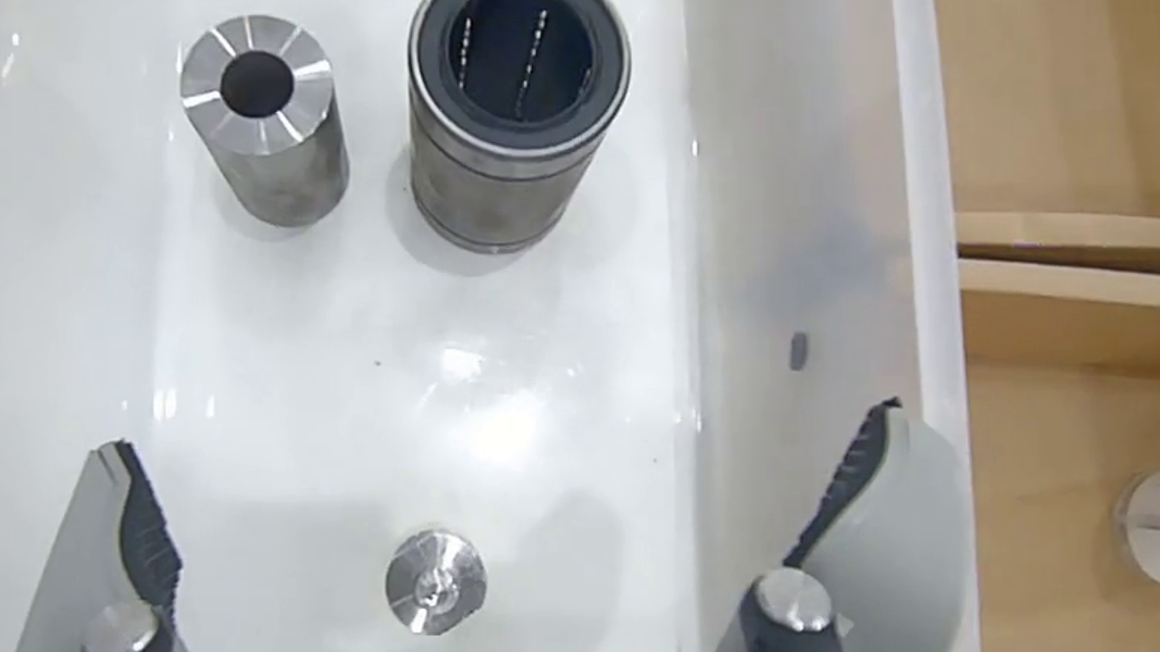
Q1. width of the small steel stud, in inches?
A1. 1.0

